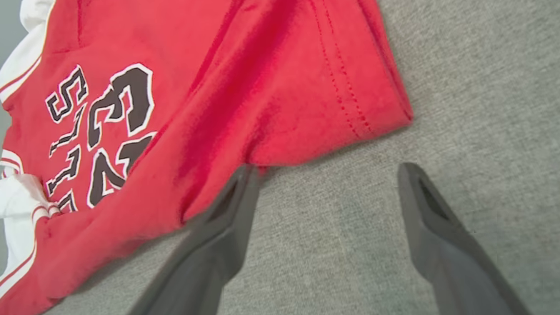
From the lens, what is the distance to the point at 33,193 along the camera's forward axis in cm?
29.6

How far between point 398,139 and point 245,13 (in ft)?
0.28

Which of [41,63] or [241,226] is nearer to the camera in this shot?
[241,226]

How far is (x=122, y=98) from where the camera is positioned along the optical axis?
231 mm

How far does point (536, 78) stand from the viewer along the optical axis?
9.5 cm

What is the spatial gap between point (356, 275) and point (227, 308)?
0.07 metres

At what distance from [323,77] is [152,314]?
0.09 metres

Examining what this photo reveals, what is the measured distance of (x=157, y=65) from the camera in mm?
210

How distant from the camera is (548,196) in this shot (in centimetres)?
9.3

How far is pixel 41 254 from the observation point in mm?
269

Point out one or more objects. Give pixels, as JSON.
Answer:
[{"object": "garment", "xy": [214, 33]}]

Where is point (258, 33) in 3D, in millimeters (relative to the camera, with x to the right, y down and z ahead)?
(-9, -51, 145)

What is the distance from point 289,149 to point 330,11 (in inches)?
2.18

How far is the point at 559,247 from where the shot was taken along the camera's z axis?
0.09 m

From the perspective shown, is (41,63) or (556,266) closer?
(556,266)

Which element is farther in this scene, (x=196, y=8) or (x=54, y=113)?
(x=54, y=113)

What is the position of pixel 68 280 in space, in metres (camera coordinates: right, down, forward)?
(-0.135, 0.079, 0.238)

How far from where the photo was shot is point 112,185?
0.23 meters
